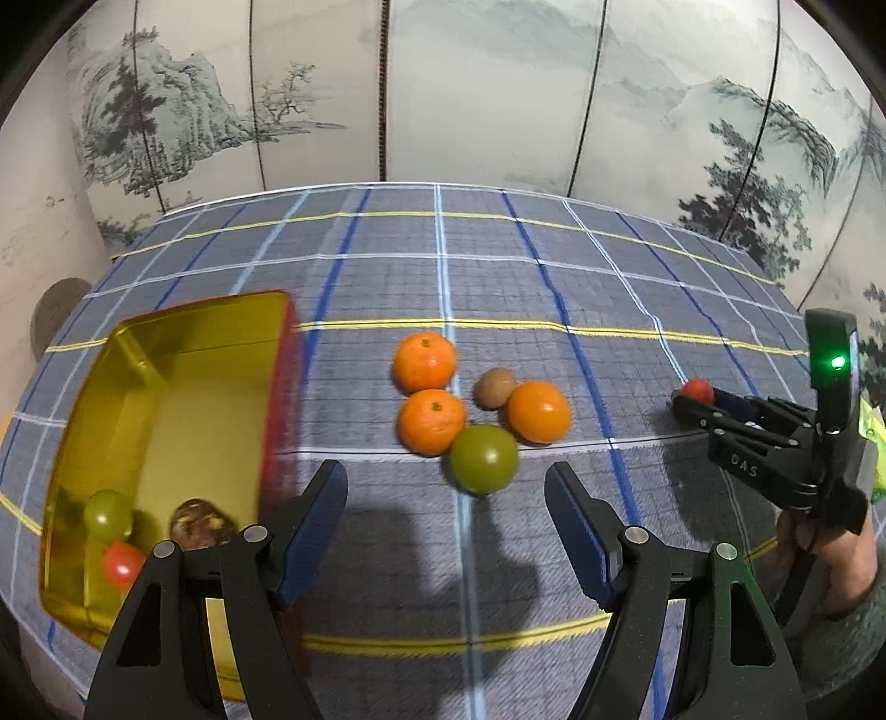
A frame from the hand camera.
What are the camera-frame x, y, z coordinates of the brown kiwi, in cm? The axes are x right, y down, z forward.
(3.1, 0.8, 20.4)
